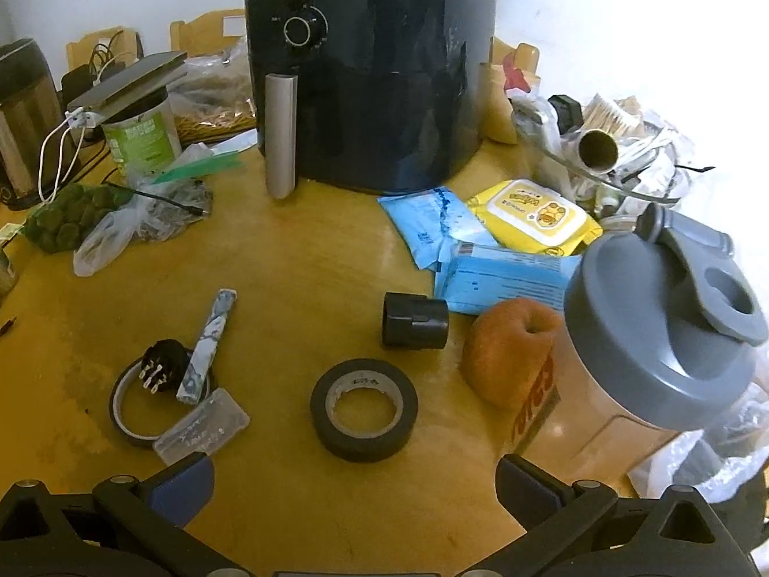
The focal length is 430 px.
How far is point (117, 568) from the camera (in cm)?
5.1
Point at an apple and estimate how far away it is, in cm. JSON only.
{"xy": [507, 350], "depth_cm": 26.7}
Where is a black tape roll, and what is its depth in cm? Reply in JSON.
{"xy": [364, 411], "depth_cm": 30.7}
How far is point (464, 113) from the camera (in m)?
0.409
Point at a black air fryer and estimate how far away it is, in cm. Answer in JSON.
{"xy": [368, 67], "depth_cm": 34.0}
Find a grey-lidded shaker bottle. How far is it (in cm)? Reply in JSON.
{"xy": [645, 356], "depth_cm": 12.1}
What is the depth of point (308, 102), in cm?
38.7
